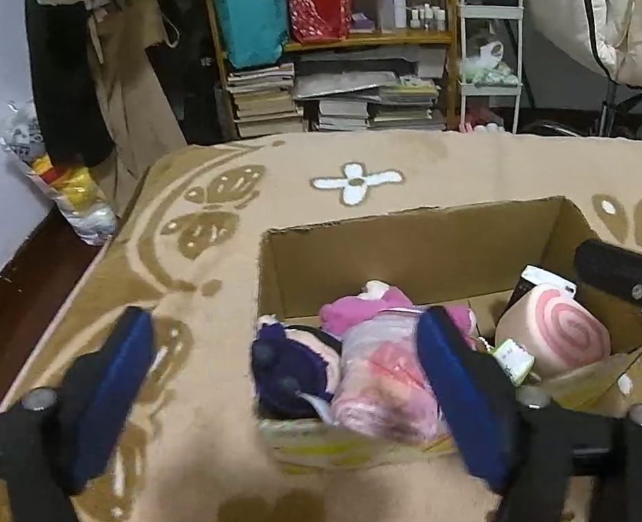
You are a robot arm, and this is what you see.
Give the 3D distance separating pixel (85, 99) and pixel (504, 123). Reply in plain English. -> Pixel (504, 123) lies at a distance from pixel (85, 99) of about 127.8 centimetres.
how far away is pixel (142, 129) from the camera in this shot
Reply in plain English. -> The photo places pixel (142, 129) at a depth of 108.2 centimetres.
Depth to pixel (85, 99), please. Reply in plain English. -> Measured from the camera, pixel (85, 99) is 90.1 centimetres away.
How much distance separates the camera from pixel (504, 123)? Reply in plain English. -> The estimated depth of pixel (504, 123) from the camera is 126.5 centimetres.
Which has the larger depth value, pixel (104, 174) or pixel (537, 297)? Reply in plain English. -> Of pixel (104, 174) and pixel (537, 297), the one with the larger depth is pixel (104, 174).
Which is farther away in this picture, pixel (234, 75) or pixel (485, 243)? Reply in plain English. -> Looking at pixel (234, 75) and pixel (485, 243), the one further back is pixel (234, 75).
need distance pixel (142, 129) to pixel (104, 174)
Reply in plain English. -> Going straight from pixel (142, 129) to pixel (104, 174) covers 17.0 centimetres.
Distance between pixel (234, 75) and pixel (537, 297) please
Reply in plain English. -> The real-world distance between pixel (234, 75) and pixel (537, 297) is approximately 106.8 centimetres.
